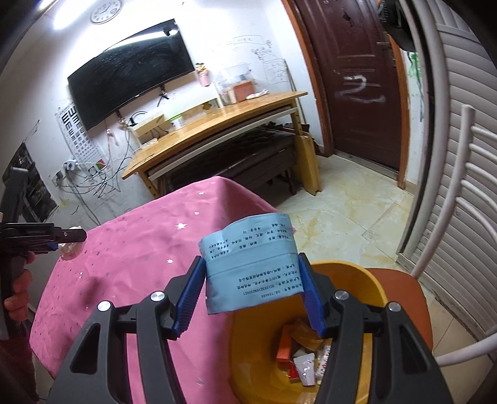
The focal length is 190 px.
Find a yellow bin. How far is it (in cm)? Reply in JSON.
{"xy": [351, 280], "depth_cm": 25.0}
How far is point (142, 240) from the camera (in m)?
0.26
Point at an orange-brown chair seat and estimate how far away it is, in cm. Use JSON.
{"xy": [401, 289], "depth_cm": 33.4}
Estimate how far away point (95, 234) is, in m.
0.35
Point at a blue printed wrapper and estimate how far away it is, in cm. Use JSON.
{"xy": [248, 264], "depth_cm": 10.0}
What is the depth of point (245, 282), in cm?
9.7
